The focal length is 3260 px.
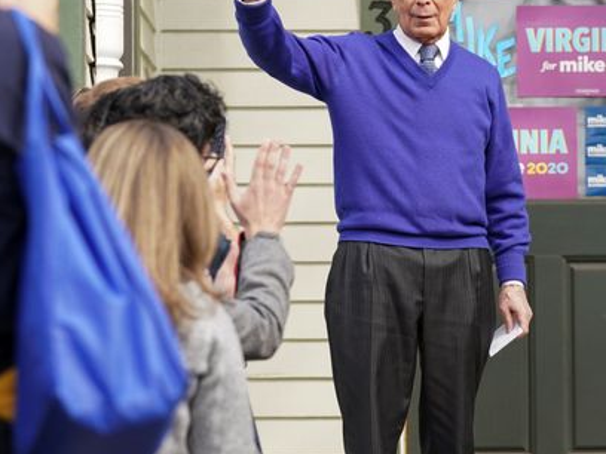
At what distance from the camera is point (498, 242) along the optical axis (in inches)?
399

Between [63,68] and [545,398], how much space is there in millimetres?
7954

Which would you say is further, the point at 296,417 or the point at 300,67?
the point at 296,417

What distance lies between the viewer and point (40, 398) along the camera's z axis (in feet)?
13.7

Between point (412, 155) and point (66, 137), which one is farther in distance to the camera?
point (412, 155)

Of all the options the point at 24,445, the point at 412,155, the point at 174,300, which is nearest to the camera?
the point at 24,445

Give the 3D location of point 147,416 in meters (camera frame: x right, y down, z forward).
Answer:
(-0.20, 0.25, 4.25)

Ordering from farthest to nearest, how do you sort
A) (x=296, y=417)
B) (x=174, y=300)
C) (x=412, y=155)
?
(x=296, y=417), (x=412, y=155), (x=174, y=300)

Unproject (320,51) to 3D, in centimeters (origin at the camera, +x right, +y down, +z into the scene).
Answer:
(5, -53, 983)

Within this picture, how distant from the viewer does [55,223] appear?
13.9 ft

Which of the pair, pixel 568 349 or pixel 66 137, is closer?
pixel 66 137

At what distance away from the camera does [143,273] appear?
4403 mm

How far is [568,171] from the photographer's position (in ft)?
40.7

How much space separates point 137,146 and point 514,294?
14.3 feet

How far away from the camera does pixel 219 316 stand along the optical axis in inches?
229

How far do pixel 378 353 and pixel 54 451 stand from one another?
5409mm

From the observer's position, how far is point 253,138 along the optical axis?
40.3ft

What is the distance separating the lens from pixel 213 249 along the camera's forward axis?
582cm

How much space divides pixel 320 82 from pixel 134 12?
5.43 ft

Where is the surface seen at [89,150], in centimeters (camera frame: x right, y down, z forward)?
(-38, -14, 579)

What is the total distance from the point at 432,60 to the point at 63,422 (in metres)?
5.89

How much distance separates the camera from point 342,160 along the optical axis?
388 inches

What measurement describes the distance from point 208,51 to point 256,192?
5986 mm
